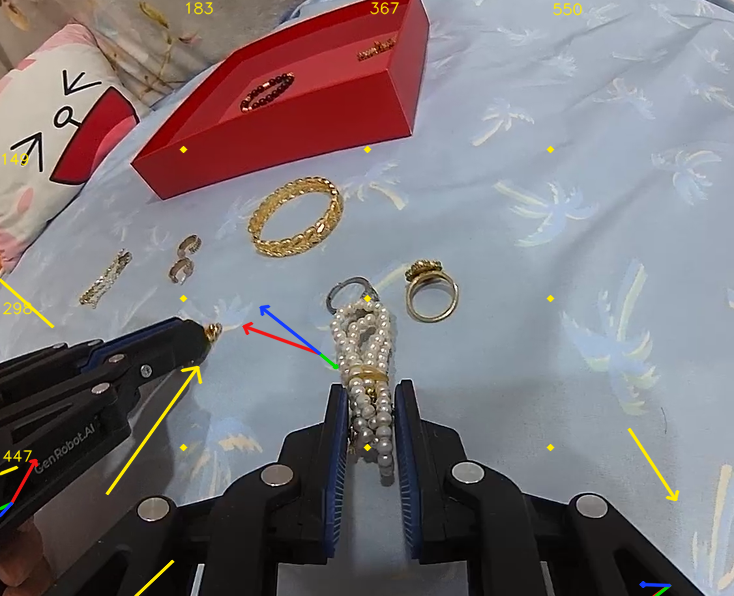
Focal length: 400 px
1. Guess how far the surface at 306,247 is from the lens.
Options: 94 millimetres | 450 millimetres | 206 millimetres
206 millimetres
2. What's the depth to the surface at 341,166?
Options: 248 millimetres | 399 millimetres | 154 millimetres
248 millimetres
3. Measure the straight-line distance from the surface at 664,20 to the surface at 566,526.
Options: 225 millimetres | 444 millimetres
444 millimetres
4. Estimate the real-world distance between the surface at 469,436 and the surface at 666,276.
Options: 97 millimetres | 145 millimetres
97 millimetres
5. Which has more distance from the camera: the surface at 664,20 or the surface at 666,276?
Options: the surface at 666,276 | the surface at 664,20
the surface at 664,20
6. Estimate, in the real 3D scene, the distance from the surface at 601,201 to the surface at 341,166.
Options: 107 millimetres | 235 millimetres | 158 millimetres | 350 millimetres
158 millimetres
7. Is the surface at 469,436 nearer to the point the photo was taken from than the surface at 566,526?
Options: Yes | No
No
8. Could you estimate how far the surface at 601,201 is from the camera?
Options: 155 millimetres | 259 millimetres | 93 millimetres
155 millimetres
